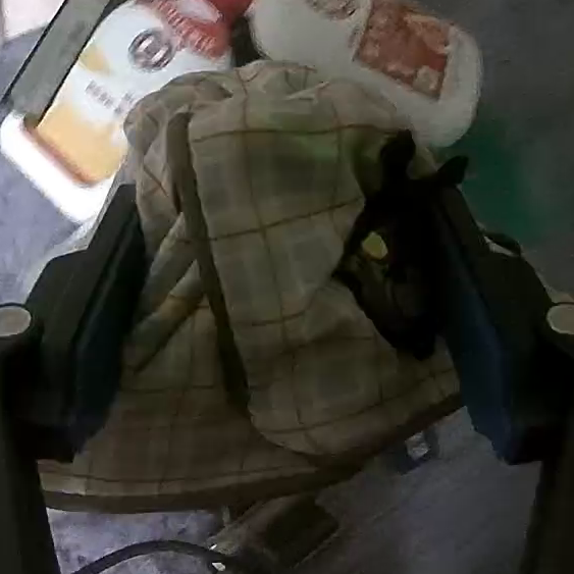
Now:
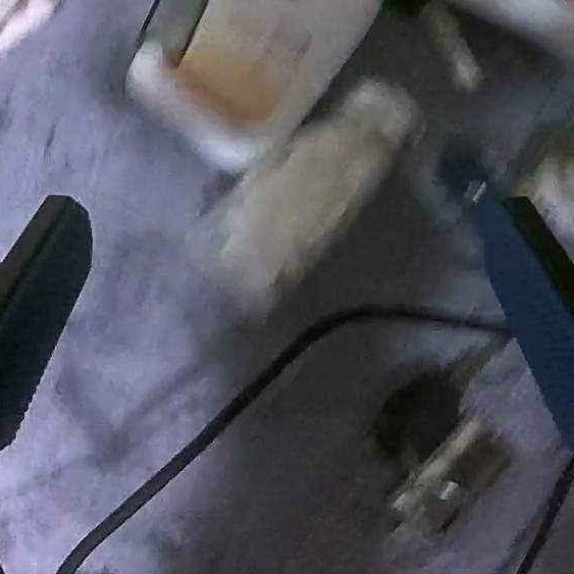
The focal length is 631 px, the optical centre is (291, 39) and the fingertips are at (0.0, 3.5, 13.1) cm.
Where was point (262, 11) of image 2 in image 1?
[114, 85]
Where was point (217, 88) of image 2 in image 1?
[66, 150]
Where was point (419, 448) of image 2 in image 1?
[233, 507]
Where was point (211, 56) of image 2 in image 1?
[64, 122]
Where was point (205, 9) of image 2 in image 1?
[64, 80]
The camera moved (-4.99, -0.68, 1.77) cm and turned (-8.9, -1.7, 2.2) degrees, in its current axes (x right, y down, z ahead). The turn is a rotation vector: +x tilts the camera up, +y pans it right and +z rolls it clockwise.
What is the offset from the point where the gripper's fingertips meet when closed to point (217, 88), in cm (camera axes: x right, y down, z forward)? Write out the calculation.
In image 1: (66, 150)
Lens distortion: too large to triangulate
Depth by eye ≈ 20.4 cm
Right of the camera = (x - centre x) · depth / focal length = (217 - 291) · 20.4 / 631 = -2.4 cm
Down from the camera = (y - centre y) · depth / focal length = (88 - 39) · 20.4 / 631 = 1.6 cm
From the fingertips = (right, down, depth) - fingertips = (-2.4, 1.6, 20.4) - (0.0, 3.5, 13.1) = (-2.4, -1.9, 7.3) cm
Between the fingers? no
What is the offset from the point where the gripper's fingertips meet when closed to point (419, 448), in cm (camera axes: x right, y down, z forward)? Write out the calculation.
In image 1: (233, 507)
Lens distortion: too large to triangulate
Depth by eye ≈ 17.3 cm
Right of the camera ≈ 4.2 cm
Down from the camera ≈ 13.5 cm
From the fingertips = (right, down, depth) - fingertips = (4.2, 13.5, 17.3) - (0.0, 3.5, 13.1) = (4.2, 10.0, 4.2) cm
Between the fingers? no
